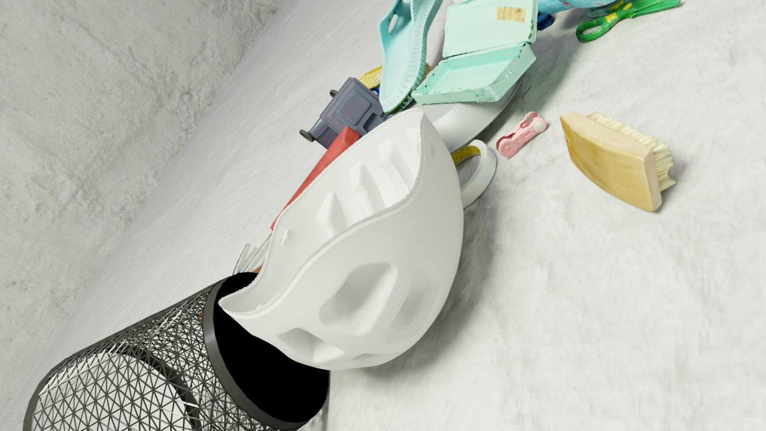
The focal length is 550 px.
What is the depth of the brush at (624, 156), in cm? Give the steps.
Edge pixels: (561, 126), (675, 182)
Physical size parallel to the image plane ≈ 10.2 cm
Apparent size = √((675 − 561)² + (182 − 126)²) = 127 px
Distance from the camera = focal length × physical size / apparent size = 550 × 10.2 / 127 = 44.2 cm
